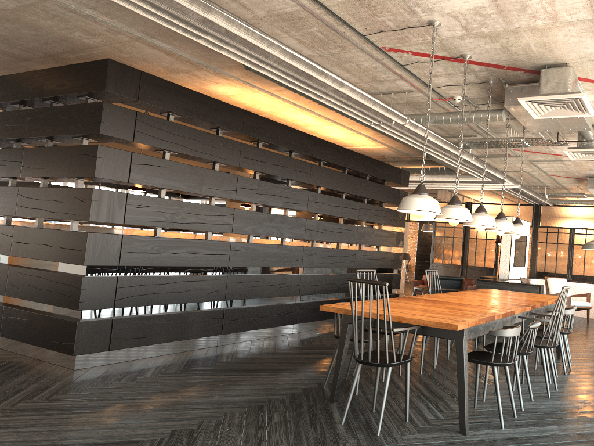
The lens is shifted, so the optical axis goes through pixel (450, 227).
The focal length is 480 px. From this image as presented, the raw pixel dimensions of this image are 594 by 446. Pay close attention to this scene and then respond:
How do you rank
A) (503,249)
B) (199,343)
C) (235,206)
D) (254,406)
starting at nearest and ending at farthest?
(254,406) < (199,343) < (235,206) < (503,249)

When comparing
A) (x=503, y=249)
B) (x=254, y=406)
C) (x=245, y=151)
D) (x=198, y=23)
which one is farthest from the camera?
(x=503, y=249)

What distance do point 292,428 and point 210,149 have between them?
335 cm

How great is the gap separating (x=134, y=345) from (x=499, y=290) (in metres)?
4.30

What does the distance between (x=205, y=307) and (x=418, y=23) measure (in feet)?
12.5

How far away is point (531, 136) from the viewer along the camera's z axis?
7245 mm

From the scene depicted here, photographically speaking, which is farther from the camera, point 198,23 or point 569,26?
point 569,26

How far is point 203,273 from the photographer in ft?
17.4

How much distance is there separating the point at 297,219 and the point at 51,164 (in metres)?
2.66

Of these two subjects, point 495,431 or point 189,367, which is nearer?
point 495,431

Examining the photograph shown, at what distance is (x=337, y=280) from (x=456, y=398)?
3.69 meters

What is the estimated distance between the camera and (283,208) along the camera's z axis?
6331 millimetres

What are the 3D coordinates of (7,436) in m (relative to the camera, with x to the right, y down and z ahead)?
(-2.57, 1.21, 2.81)

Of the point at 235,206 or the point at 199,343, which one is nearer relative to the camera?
the point at 199,343

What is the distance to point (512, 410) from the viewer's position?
3.84 meters

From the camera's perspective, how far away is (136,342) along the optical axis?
182 inches

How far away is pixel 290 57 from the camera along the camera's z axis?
3.87 meters

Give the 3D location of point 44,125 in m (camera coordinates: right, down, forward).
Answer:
(-3.88, -0.98, 4.61)

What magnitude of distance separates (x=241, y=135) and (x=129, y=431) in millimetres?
3590

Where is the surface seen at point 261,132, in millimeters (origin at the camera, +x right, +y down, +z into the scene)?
(-2301, -1164, 5873)

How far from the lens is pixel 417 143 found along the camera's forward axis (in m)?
6.62

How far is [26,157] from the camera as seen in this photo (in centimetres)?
470

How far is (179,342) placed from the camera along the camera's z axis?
508 cm
